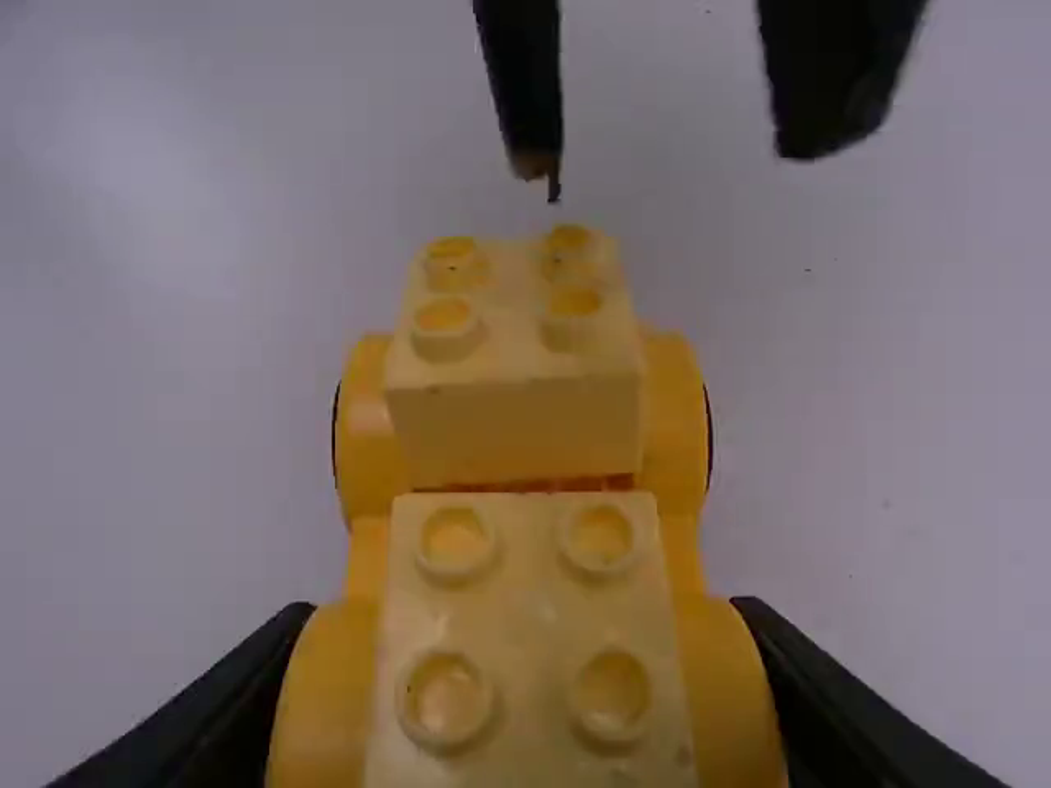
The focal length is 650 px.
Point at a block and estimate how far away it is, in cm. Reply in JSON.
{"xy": [516, 361], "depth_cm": 7.7}
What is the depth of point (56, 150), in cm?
19.5
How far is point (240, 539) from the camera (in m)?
0.117
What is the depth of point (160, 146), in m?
0.196
